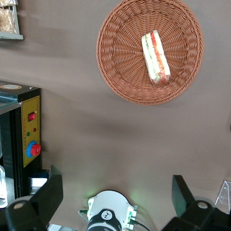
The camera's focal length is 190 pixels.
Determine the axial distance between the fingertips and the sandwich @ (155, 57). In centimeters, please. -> 33.7
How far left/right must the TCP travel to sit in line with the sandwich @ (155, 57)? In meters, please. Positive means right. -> 0.072
